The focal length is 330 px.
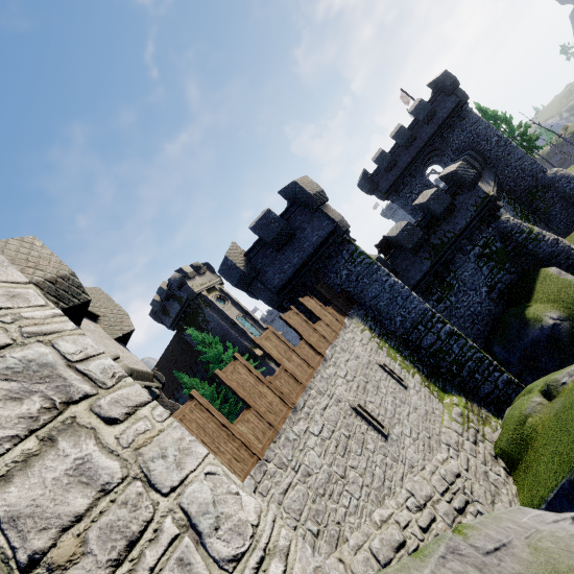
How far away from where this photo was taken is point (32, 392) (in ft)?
7.33

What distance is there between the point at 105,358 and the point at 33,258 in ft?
17.5

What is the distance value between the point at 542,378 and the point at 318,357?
1277cm

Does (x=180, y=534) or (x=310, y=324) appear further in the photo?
(x=310, y=324)

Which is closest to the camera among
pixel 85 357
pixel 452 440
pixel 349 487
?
pixel 85 357

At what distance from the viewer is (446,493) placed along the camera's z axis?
9695 millimetres

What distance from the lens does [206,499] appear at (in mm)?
2326

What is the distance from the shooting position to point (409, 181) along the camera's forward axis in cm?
3160

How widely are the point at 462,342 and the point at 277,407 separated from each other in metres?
12.0

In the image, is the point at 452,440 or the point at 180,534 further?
the point at 452,440

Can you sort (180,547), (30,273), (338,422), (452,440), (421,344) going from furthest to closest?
(421,344) → (452,440) → (338,422) → (30,273) → (180,547)

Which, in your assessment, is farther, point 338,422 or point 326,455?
point 338,422

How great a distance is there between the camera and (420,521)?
27.3 feet

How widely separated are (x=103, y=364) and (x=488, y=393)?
18400 mm

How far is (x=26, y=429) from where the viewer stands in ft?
6.80

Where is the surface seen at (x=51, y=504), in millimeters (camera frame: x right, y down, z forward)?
(-1268, 1181, 1879)

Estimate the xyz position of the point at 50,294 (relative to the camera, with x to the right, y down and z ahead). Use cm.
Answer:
(-441, 15, 655)

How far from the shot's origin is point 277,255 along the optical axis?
56.4ft

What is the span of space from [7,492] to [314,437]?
794 centimetres

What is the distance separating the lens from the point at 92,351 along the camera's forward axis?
2.82 m

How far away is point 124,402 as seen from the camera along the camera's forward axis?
258cm

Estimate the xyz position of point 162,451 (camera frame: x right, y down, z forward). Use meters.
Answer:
(-0.88, 1.17, 2.42)

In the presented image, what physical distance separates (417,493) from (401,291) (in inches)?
390
